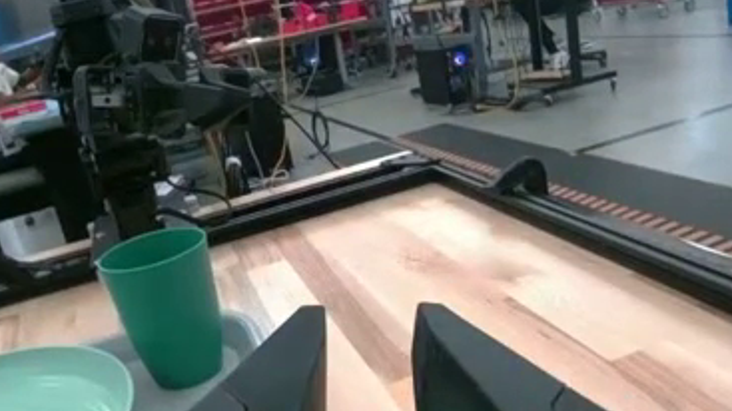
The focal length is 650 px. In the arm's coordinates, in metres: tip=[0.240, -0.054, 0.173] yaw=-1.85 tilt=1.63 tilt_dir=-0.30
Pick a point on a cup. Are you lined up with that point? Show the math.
Cup: at (162, 304)
Where the gripper would land, going straight down: below the picture
Error right in the picture ≈ -0.138 m
Error up in the picture ≈ 0.319 m
Picture right, in the arm's axes = (cos(yaw), sin(yaw)) = (cos(-1.85), sin(-1.85)) = (-0.276, -0.961)
Picture up, in the arm's axes = (-sin(yaw), cos(yaw)) = (0.961, -0.276)
Move = error right × picture right + error up × picture up = -0.138 × (-0.276, -0.961) + 0.319 × (0.961, -0.276) = (0.345, 0.045) m
Goal = tip + move = (0.240, -0.054) + (0.345, 0.045) = (0.585, -0.009) m
Length of the move = √(0.345² + 0.045²) = 0.348 m
Lined up (within 0.02 m)? 0.348 ≥ 0.02, so no
